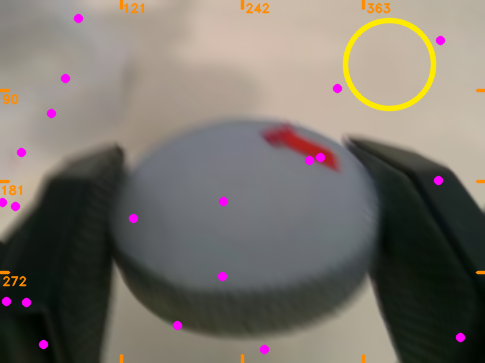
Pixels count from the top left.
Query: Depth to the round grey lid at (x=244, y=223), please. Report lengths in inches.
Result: Approximately 3 in.
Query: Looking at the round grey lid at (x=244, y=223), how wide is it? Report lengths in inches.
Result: Approximately 2 in.
